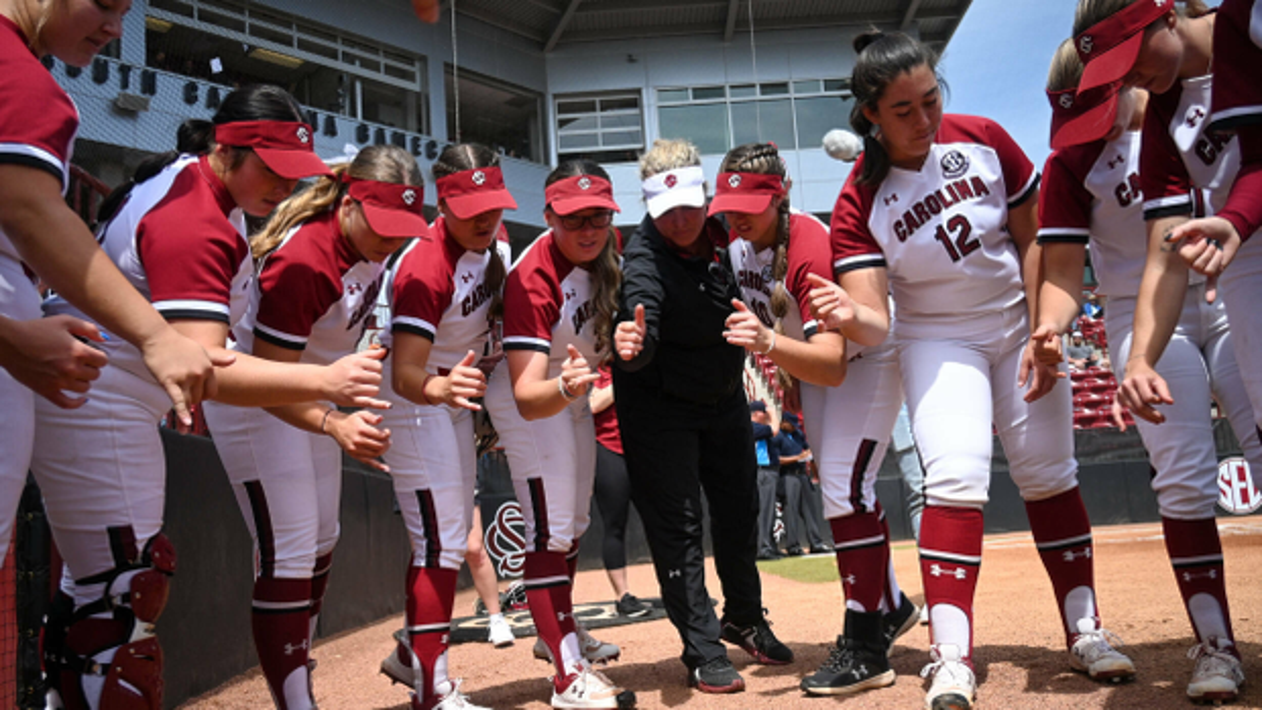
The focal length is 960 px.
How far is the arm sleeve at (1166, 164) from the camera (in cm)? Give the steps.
Endpoints: (1151, 93), (1167, 218)
True size ≈ 37.7 cm
Apparent size = √((1167 − 1151)² + (218 − 93)²) = 126 px
Depth = focal length × true size / apparent size = 960 × 37.7 / 126 = 287.2 cm
